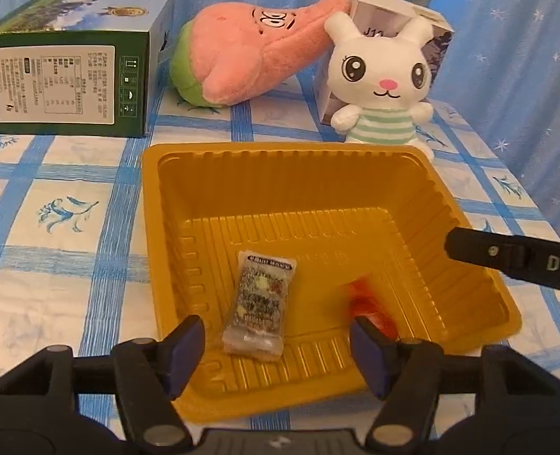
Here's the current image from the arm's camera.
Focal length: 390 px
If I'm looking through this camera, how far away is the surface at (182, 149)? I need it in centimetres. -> 30.1
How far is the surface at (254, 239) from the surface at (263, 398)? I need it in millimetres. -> 170
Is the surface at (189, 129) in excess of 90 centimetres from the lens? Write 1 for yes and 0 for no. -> 0
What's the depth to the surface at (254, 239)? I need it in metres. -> 0.342
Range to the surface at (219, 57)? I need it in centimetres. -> 41.3
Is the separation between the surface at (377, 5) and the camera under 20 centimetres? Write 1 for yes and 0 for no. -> 0
